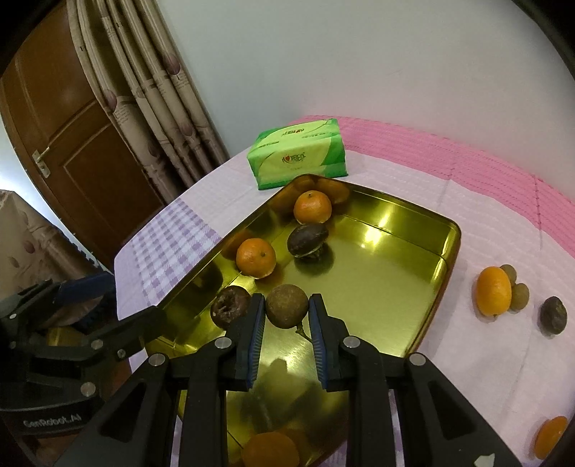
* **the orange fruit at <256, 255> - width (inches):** 1.5
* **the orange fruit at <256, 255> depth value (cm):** 19.7
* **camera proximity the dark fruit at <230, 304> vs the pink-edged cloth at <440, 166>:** dark fruit
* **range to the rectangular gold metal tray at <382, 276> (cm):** 18.1
